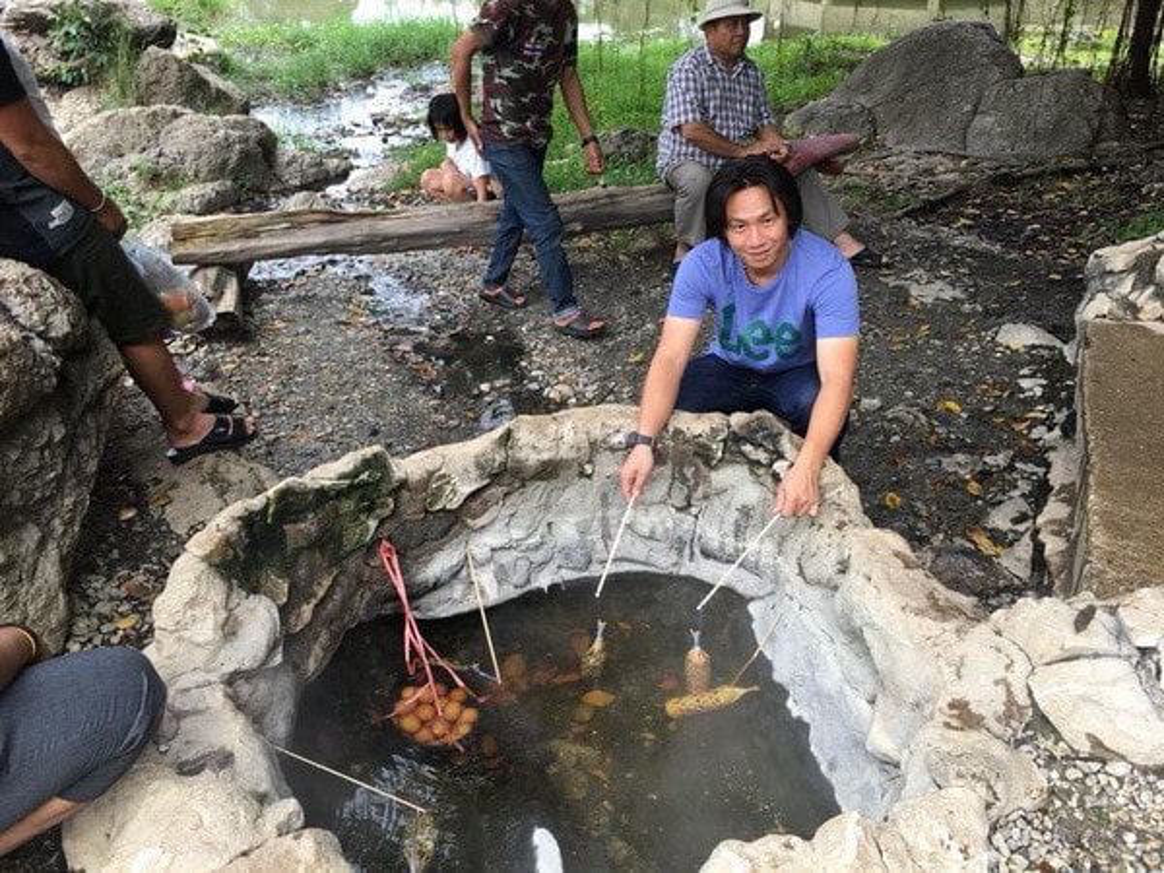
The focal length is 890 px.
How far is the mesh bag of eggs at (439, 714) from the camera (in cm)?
260.0
